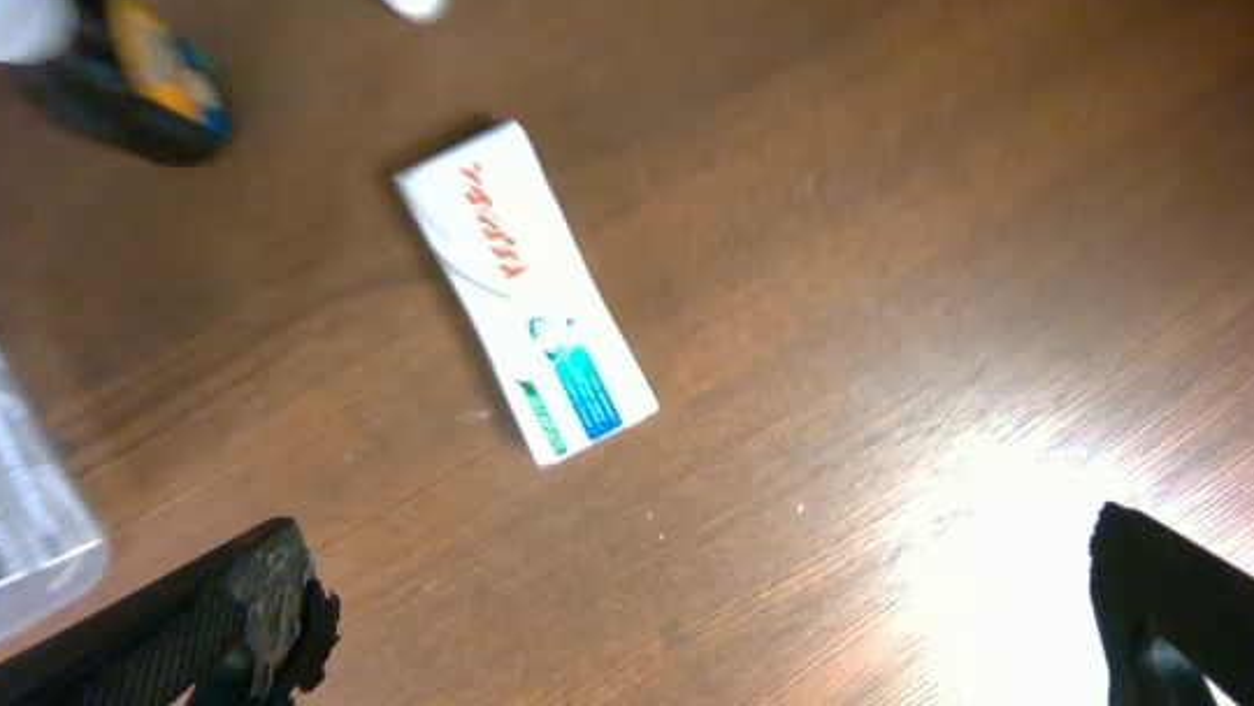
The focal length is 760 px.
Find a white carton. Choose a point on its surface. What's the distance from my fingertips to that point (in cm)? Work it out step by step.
Where the fingertips would meet: at (669, 562), depth ≈ 9.5 cm
White carton: at (479, 196), depth ≈ 27.9 cm
Ahead = object depth - fingertip depth = 27.9 - 9.5 = 18.4 cm
Right of the fingertips ≈ -7.1 cm
Down from the fingertips ≈ -6.8 cm
Distance = sqrt(ahead^2 + right^2 + down^2) = sqrt(18.4^2 + (-7.1)^2 + (-6.8)^2) = 20.9 cm
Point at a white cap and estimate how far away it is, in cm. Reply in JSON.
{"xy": [5, 8], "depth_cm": 19.7}
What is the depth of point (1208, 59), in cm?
34.0
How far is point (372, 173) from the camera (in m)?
0.306
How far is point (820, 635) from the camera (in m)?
0.311
